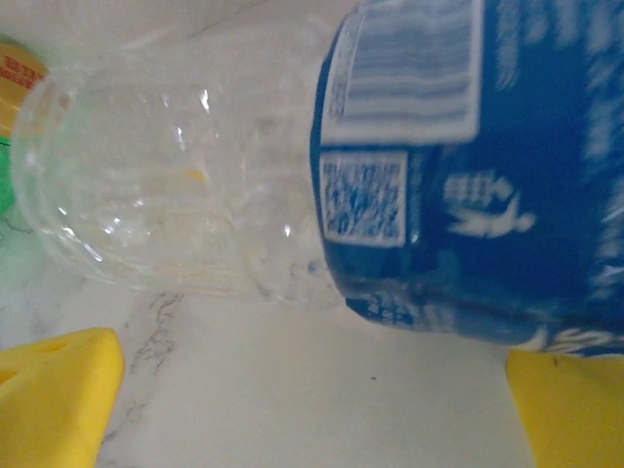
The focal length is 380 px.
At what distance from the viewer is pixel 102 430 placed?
90mm

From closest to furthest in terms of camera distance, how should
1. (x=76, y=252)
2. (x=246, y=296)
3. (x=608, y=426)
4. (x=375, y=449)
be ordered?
1. (x=608, y=426)
2. (x=375, y=449)
3. (x=246, y=296)
4. (x=76, y=252)

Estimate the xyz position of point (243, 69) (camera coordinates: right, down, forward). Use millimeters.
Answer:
(-24, -57, 134)

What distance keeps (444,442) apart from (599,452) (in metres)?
0.04

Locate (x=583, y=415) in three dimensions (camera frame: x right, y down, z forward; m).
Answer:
(0.051, 0.034, 0.071)

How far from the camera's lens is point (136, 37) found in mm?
145

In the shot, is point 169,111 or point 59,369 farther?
point 169,111

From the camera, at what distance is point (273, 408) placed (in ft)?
0.39

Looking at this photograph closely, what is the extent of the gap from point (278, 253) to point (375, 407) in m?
0.05

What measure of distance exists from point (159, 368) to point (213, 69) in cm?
10.9

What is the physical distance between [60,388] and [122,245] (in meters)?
0.07

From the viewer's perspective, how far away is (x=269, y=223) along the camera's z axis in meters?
0.12

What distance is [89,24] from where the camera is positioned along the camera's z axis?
0.14 metres

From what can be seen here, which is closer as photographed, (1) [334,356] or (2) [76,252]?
(1) [334,356]

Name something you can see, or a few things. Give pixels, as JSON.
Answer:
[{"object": "green bottle", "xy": [7, 185]}, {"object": "blue label", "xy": [409, 166]}]

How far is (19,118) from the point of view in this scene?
137 mm

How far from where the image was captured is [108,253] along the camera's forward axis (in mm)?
142

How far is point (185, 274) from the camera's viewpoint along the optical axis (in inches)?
5.18
